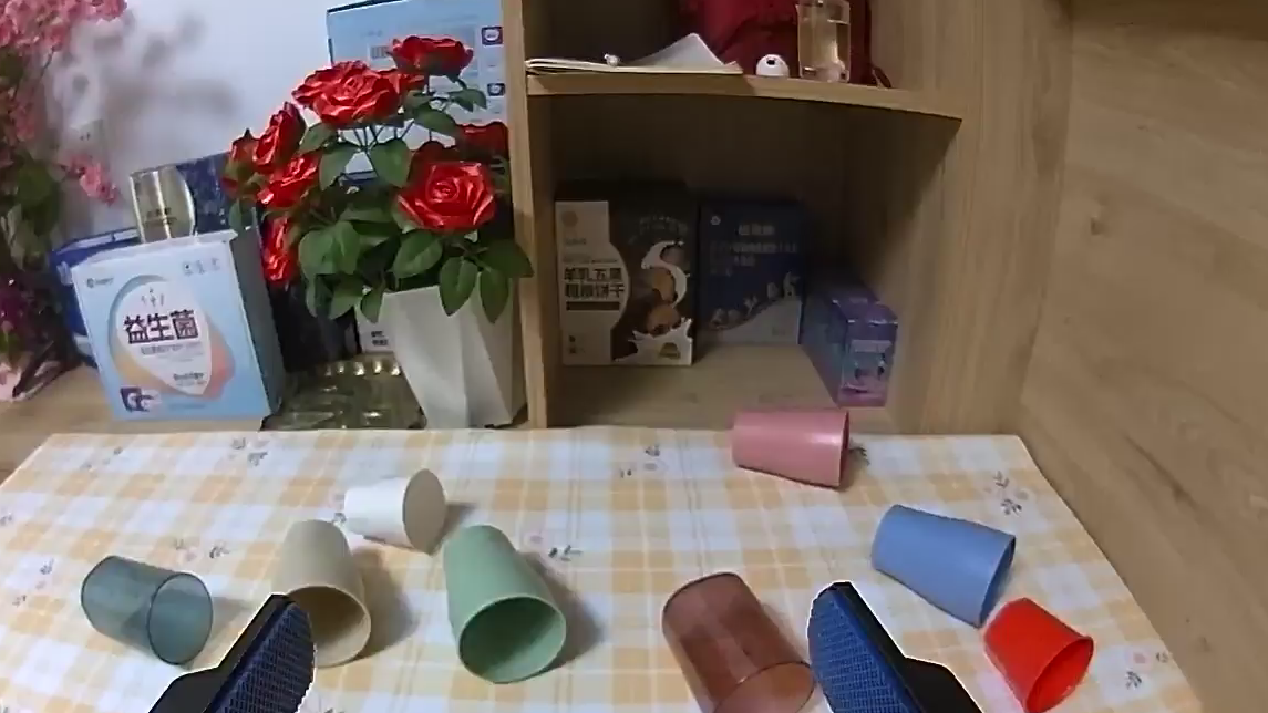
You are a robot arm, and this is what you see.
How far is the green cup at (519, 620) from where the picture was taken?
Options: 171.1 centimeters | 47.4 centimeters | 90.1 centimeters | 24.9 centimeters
47.4 centimeters
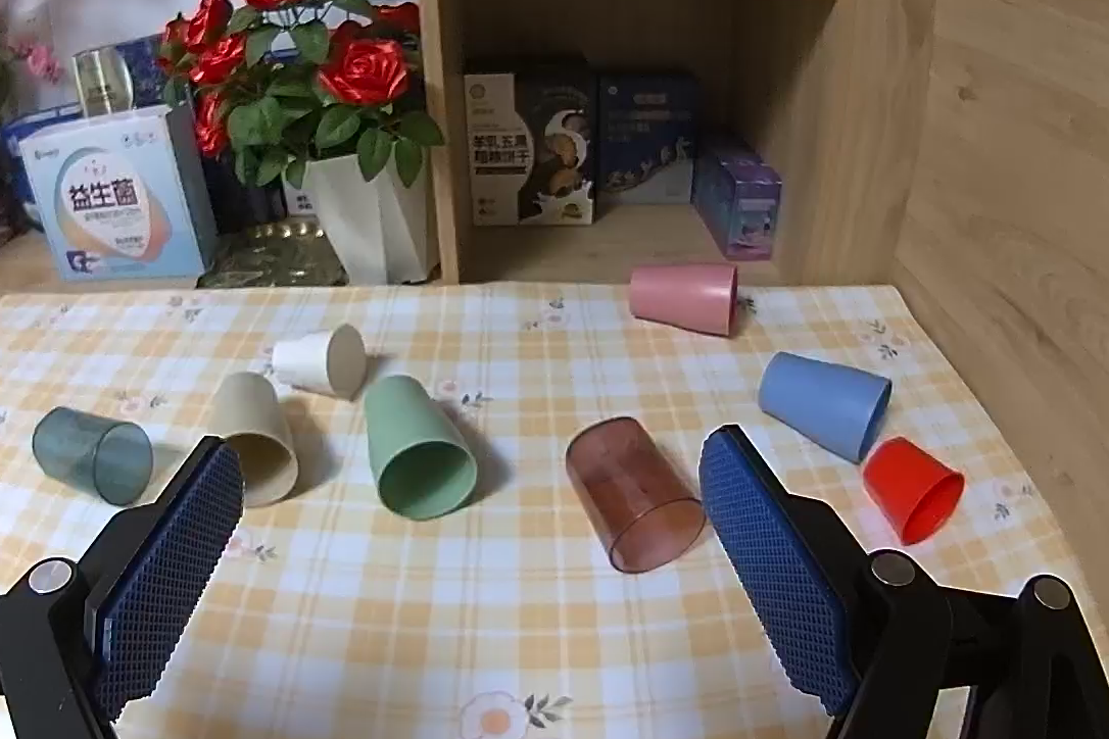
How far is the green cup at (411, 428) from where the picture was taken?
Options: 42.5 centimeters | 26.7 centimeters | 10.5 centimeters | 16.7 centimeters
42.5 centimeters
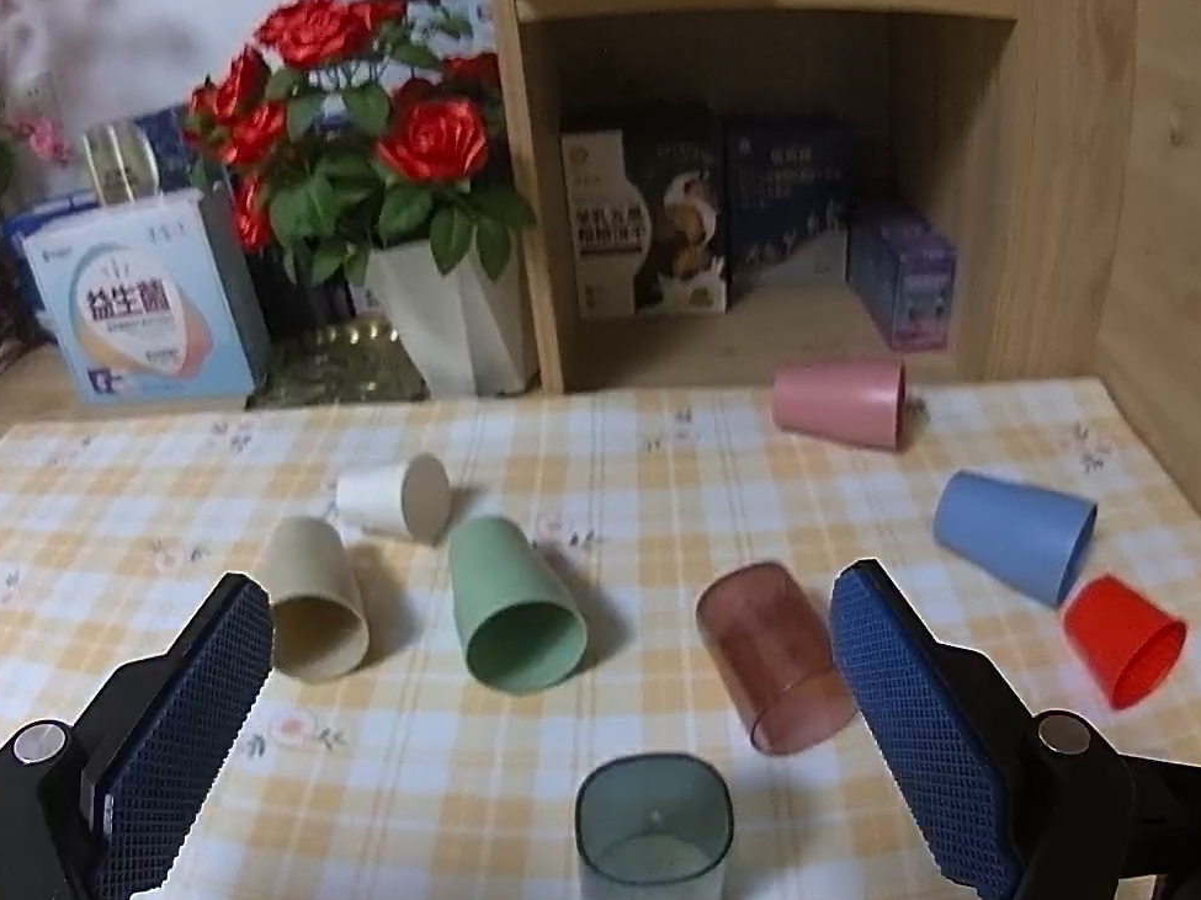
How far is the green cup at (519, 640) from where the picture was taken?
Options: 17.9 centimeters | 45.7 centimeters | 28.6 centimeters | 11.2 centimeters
45.7 centimeters
